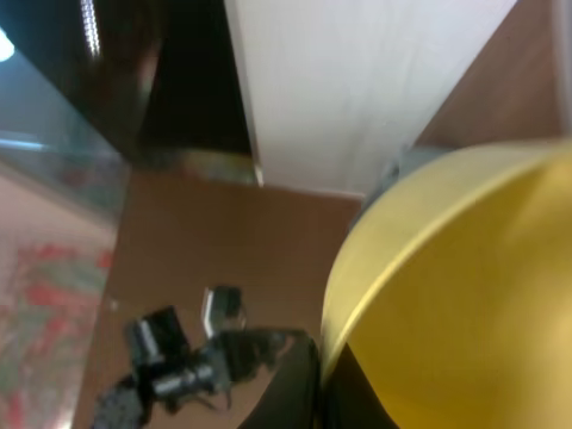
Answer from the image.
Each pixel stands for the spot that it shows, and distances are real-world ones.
The segment joining the spot at [383, 37] and the spot at [300, 273] has a length of 68 cm.
The camera is separated from the spot at [293, 192] by 117 cm.
The photo places the spot at [383, 37] at a depth of 57 cm.
The spot at [305, 51] appears at a camera distance of 62 cm.
Checking the spot at [51, 402] against the spot at [300, 273], the one with less depth is the spot at [300, 273].
The depth of the spot at [145, 156] is 123 cm.
Measured from the camera, the spot at [50, 358] is 179 cm away.
Measured in 3D, the distance from the spot at [293, 192] to the spot at [145, 156] is 47 cm.
